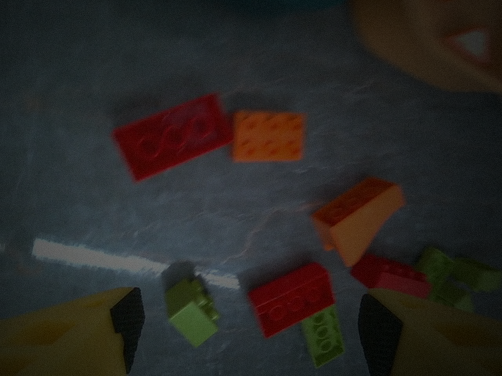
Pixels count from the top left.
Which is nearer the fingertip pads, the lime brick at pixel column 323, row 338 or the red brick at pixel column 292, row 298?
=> The red brick.
